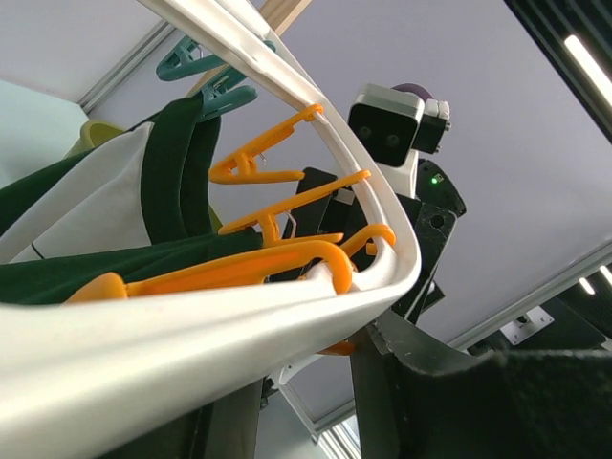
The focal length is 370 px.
What's the camera depth reading for point (501, 100)? In cm, please. Answer: 83 cm.
How much distance separates the camera from point (570, 215)? In cm, please. Answer: It's about 84 cm away.
Looking at this photo, what's the depth of point (557, 249)? In cm, please. Answer: Estimated at 85 cm.
What's the distance from my viewpoint to point (377, 42)? In cm, please. Answer: The depth is 85 cm.
please estimate depth for point (294, 165)
In cm, please. Answer: 91 cm from the camera.
Point (140, 86): more than 43 cm from the lens or not? True or false? Answer: true
